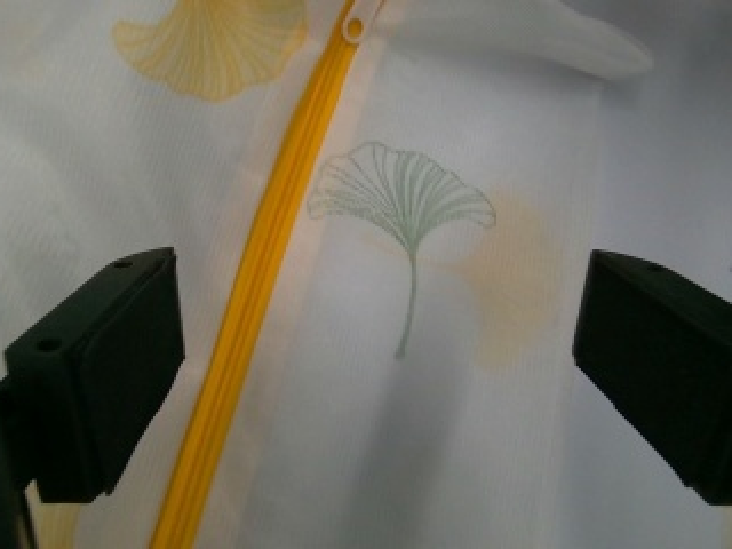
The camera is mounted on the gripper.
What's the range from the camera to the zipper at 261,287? 142mm.
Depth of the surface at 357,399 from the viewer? 137mm.
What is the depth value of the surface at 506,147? 171mm.
